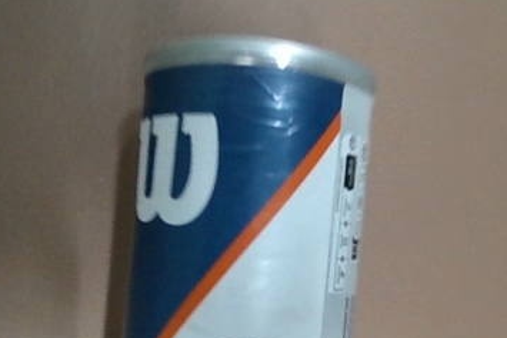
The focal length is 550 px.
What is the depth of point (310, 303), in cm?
15.7
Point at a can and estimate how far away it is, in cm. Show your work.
Position in the image: (240, 278)
Edges: (129, 295), (351, 315)
Apparent span = sqrt((351 - 129)**2 + (315 - 295)**2) = 223 px
Real span ~ 6.7 cm
Depth = focal length * real span / apparent span = 550 * 6.7 / 223 = 16.5 cm
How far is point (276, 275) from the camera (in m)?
0.152
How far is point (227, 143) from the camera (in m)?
0.149
